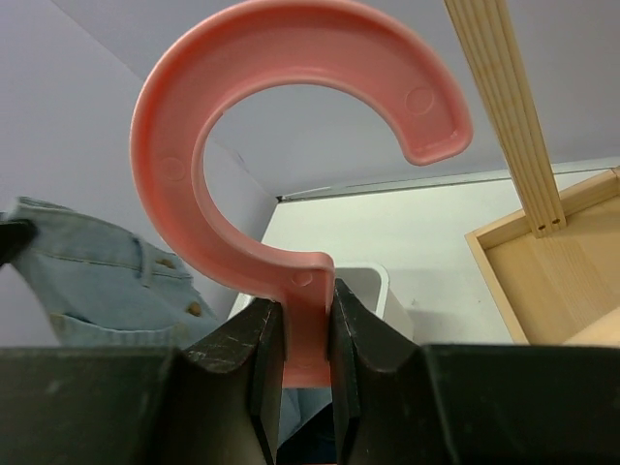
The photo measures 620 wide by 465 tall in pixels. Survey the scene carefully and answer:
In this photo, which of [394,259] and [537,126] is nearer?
[537,126]

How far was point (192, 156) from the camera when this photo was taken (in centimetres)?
8.5

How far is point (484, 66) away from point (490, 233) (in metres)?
0.304

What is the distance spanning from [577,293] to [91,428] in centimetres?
63.6

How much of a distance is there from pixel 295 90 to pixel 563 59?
439mm

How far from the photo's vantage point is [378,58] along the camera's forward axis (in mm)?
81

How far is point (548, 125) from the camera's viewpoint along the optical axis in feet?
2.024

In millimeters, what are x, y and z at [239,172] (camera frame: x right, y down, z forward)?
(-190, -163, 1065)

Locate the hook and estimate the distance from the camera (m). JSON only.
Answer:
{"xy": [291, 41], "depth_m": 0.078}

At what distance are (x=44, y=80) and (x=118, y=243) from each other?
551 mm

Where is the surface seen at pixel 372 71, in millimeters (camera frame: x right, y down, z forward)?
(14, -35, 83)

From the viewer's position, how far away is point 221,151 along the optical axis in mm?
1014

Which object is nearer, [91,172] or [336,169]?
[91,172]

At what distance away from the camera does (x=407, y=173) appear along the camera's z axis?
0.852 meters

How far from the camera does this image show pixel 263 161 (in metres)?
1.007

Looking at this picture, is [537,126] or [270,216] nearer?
[537,126]

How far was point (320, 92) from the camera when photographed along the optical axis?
72.8 centimetres

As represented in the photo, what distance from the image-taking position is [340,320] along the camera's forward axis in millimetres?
98
